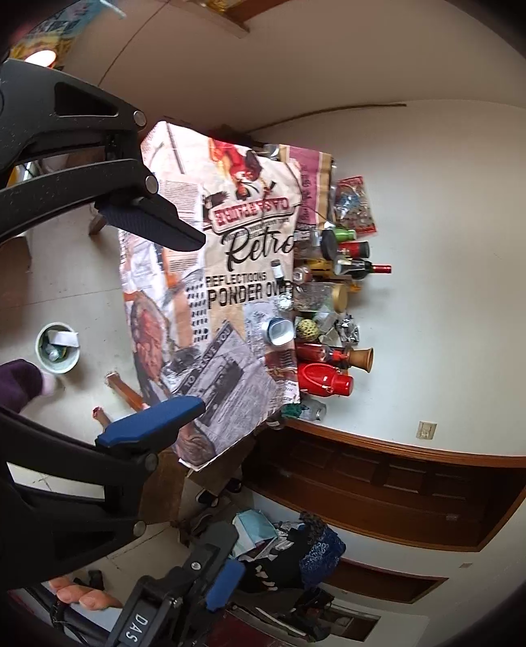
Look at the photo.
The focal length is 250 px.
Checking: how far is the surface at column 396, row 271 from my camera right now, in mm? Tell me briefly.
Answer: Approximately 856 mm.
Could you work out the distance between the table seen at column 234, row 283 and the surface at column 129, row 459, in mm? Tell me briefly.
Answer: The distance is about 528 mm.
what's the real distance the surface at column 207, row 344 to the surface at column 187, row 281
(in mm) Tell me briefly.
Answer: Looks like 142 mm.
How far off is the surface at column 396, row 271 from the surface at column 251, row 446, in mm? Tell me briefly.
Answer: Around 1025 mm, point to point.
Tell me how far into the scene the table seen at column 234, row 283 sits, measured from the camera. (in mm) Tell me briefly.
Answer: The camera is 575 mm from the table seen at column 234, row 283.
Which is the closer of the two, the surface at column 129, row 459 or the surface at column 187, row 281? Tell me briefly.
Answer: The surface at column 129, row 459.
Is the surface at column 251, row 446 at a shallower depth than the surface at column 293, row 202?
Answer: no
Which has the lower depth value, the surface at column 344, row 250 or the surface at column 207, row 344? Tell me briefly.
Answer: The surface at column 207, row 344, it seems.
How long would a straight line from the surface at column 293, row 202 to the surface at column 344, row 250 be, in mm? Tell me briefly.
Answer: It's about 273 mm.
